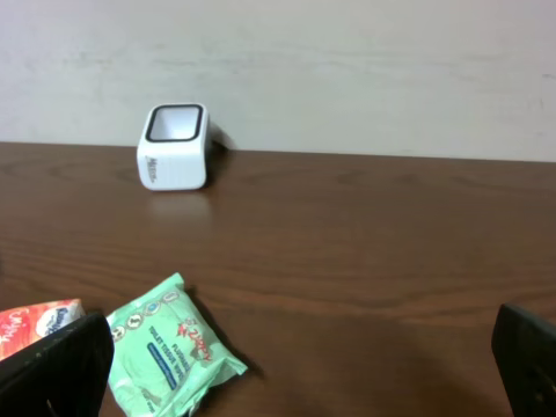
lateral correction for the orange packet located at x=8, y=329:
Left.
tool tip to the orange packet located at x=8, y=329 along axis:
0.136 m.
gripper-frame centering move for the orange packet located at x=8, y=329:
Left 0.212 m and down 0.123 m.
